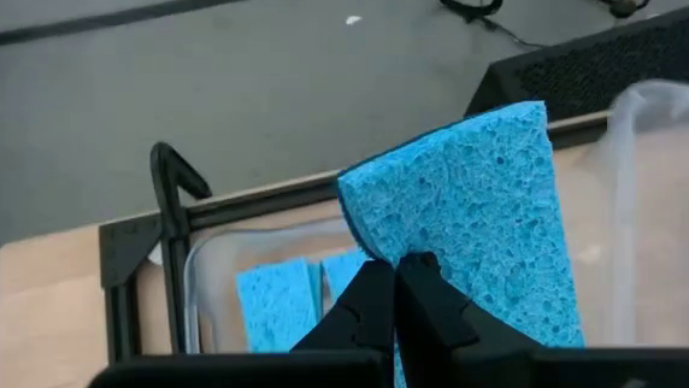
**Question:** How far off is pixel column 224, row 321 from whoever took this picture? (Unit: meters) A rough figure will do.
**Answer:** 0.36

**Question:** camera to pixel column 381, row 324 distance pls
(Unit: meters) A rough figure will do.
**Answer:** 0.07

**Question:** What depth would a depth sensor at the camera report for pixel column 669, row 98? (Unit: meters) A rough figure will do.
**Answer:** 0.26

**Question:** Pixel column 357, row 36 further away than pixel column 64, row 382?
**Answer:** yes

